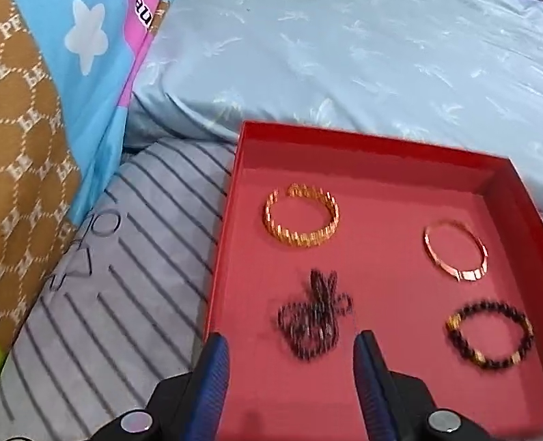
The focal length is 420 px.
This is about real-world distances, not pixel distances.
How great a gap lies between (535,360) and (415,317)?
10.0 centimetres

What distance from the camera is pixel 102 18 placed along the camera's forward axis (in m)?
0.310

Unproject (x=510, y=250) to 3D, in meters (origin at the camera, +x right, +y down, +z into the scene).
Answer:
(0.202, 0.024, 0.314)

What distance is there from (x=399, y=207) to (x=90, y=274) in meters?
0.249

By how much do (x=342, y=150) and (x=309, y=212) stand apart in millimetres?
61

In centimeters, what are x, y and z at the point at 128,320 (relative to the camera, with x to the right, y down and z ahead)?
(-9.2, 6.3, 25.2)

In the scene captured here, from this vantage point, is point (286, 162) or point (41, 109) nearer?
point (41, 109)

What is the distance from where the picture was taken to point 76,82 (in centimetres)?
28.6

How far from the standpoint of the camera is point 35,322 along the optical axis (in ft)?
0.798

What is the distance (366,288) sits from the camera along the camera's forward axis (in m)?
0.285

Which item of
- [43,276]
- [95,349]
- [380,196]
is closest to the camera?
[95,349]

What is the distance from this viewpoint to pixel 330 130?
0.330 m

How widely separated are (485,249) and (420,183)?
3.34 inches

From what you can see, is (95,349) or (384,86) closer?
(95,349)

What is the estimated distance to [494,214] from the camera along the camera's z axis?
1.129 ft

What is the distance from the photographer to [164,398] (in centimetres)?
8.7

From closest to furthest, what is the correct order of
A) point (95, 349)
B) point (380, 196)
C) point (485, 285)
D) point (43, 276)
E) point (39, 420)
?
point (39, 420), point (95, 349), point (43, 276), point (485, 285), point (380, 196)

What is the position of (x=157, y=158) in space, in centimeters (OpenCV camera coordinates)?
(-10.2, -5.5, 36.3)

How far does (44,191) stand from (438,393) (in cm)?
29.4

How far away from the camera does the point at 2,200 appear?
218 millimetres

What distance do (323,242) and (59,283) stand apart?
0.196 meters

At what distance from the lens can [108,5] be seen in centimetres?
31.5

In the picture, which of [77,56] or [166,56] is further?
[166,56]
